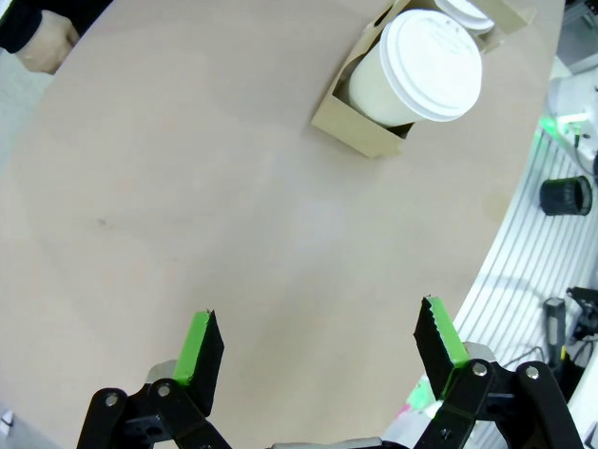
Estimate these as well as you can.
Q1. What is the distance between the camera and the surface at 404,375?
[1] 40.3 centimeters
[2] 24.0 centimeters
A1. 1

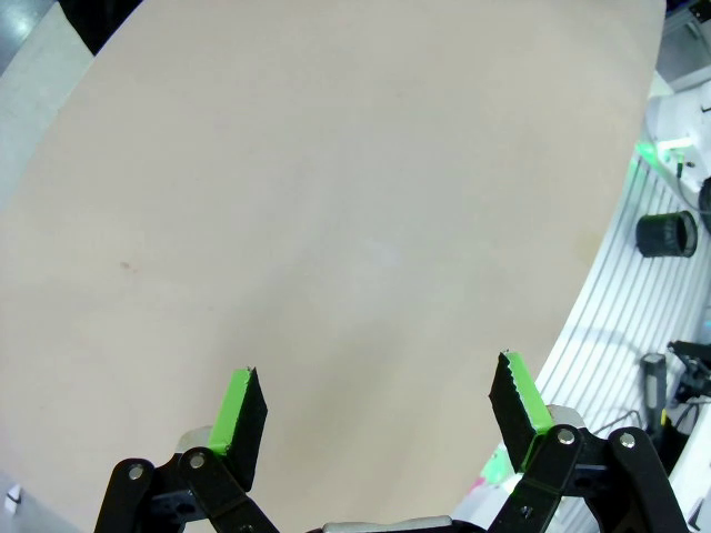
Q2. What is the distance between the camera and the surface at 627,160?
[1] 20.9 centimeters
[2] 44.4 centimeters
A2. 2

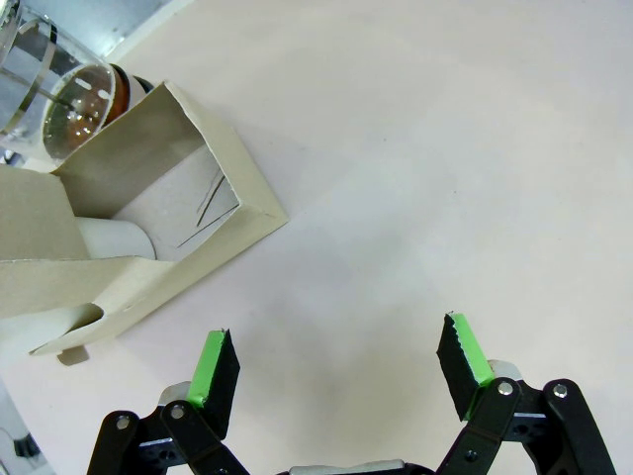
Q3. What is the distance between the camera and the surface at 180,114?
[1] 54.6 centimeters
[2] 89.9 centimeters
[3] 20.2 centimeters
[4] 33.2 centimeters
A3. 3

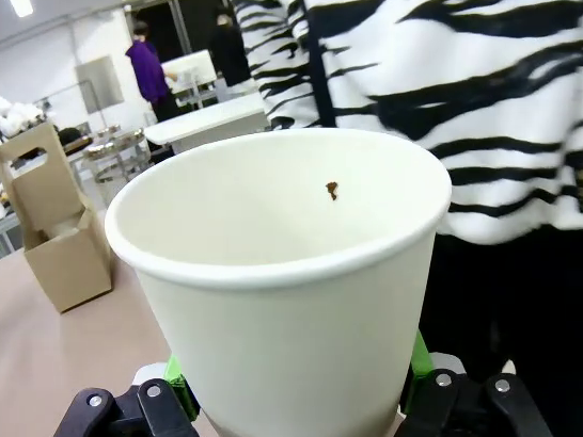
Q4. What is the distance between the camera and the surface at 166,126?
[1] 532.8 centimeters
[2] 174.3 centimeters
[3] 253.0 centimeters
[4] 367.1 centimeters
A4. 2

